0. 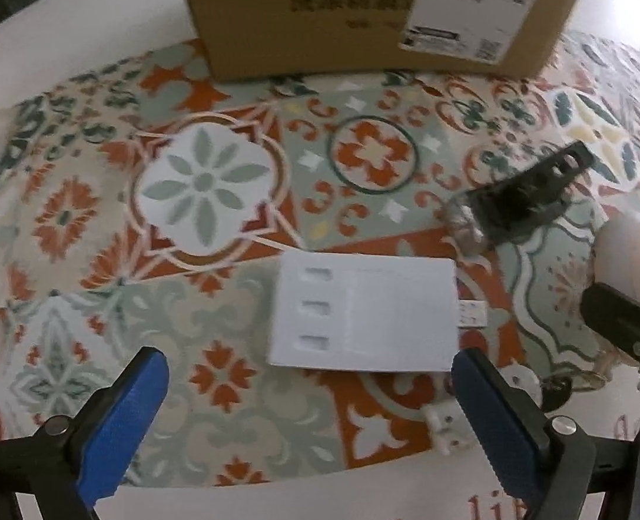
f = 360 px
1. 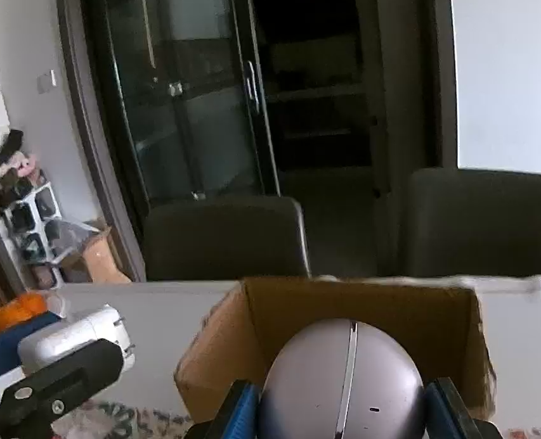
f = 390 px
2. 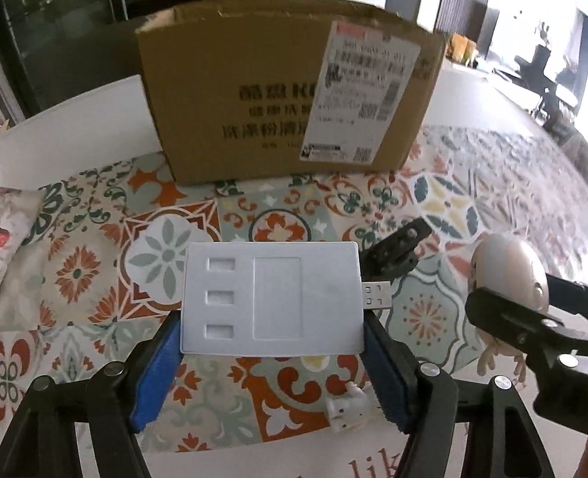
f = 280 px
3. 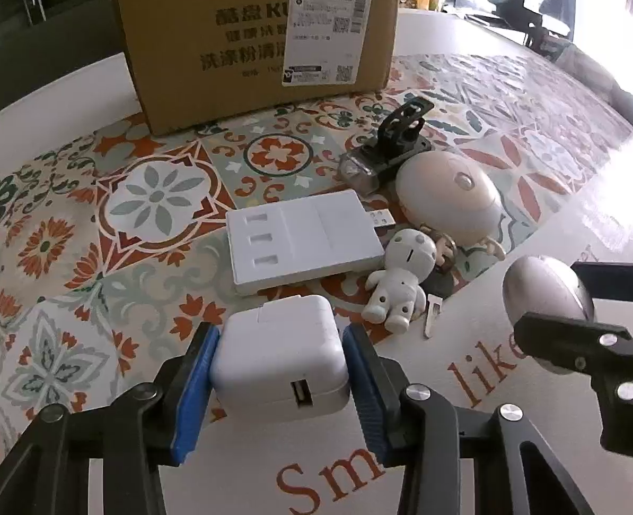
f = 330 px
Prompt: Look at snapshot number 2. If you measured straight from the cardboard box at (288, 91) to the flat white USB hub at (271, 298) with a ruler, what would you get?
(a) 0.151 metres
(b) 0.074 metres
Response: (a) 0.151 metres

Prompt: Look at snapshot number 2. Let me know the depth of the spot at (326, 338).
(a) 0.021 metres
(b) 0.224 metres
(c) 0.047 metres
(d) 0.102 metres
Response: (d) 0.102 metres

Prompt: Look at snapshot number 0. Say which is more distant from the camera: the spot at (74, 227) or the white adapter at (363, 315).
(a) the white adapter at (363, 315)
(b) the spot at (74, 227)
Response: (b) the spot at (74, 227)

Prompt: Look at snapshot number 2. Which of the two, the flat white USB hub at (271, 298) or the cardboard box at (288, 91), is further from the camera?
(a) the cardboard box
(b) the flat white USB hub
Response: (a) the cardboard box

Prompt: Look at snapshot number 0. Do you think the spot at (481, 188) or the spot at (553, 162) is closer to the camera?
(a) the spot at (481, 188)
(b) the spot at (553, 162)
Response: (b) the spot at (553, 162)

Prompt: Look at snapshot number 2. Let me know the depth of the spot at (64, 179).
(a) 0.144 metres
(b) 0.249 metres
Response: (b) 0.249 metres

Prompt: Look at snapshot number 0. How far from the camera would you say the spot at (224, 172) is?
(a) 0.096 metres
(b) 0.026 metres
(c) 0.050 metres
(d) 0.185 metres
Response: (d) 0.185 metres

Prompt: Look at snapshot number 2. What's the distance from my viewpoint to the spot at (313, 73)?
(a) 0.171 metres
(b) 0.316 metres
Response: (a) 0.171 metres

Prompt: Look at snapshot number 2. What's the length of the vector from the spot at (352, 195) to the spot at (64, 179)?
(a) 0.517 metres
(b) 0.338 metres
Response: (b) 0.338 metres

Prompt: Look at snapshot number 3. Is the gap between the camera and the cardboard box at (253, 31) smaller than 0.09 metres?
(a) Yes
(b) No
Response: (b) No

